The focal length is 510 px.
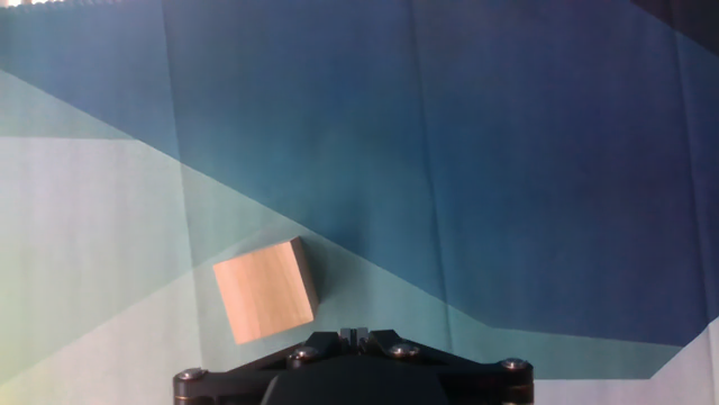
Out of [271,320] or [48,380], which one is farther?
[48,380]

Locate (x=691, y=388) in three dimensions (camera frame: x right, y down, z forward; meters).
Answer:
(0.271, 0.157, 0.418)

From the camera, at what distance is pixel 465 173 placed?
42.0 centimetres

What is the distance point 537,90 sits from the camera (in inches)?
16.59

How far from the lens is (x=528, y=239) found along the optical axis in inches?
16.49

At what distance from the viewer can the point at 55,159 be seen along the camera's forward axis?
1.369 feet

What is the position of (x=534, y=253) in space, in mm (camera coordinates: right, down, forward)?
(141, 46, 419)

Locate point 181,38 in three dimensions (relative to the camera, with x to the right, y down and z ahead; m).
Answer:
(-0.149, -0.131, 0.420)

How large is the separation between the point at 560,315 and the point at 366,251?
0.167 metres

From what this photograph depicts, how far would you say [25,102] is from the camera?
16.44 inches

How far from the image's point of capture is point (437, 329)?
0.417m

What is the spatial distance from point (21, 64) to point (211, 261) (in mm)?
225

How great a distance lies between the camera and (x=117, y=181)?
16.43 inches

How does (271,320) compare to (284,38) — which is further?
(284,38)

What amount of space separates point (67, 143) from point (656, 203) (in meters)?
0.486

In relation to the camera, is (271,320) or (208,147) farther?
(208,147)

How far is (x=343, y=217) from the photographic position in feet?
1.372

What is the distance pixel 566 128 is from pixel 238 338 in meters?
0.306

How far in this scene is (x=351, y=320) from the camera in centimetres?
41.6

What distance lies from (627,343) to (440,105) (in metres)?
0.248

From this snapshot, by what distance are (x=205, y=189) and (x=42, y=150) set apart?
13.6 cm
